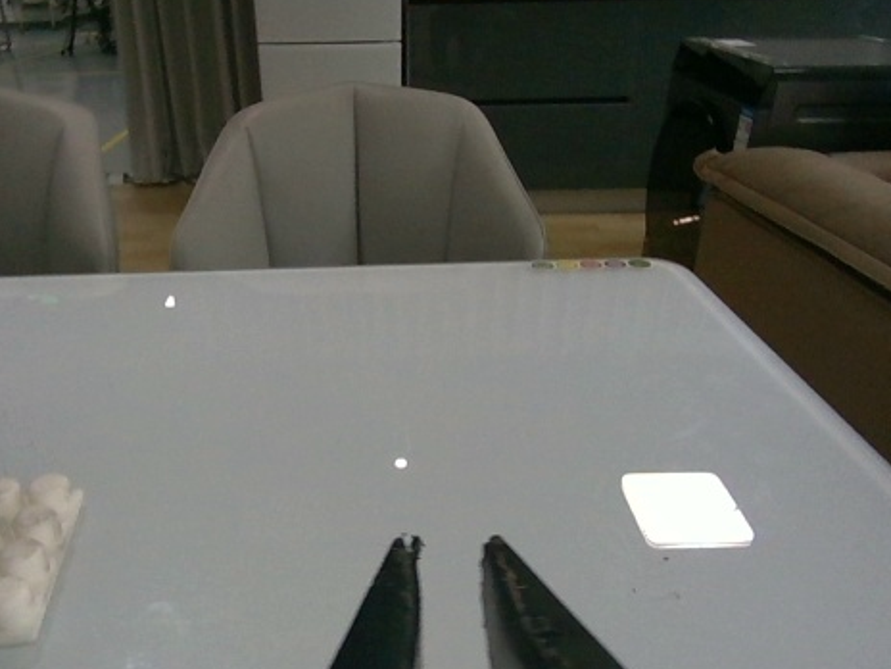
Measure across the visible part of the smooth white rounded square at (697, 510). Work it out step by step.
Real size ≈ 7.2 cm
Edge pixels: (630, 510), (740, 510)
Apparent size = 740 - 630 = 110 px
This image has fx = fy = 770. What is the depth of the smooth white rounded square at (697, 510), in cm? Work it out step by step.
Distance from the camera = focal length · real size / apparent size = 770 · 7.2 / 110 = 50.4 cm
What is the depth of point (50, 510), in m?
0.486
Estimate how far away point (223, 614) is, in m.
0.433
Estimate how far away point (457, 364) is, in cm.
69.6
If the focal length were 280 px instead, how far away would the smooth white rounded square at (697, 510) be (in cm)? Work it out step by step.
Distance from the camera = focal length · real size / apparent size = 280 · 7.2 / 110 = 18.3 cm
